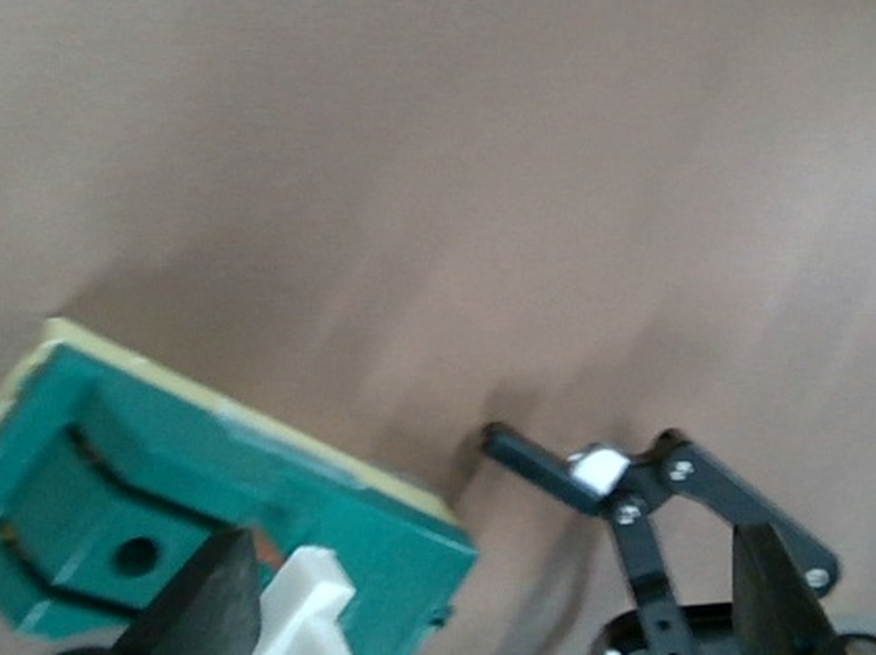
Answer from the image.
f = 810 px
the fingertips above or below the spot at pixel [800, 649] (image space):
above
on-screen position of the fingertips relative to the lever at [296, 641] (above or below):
above
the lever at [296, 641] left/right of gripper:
left
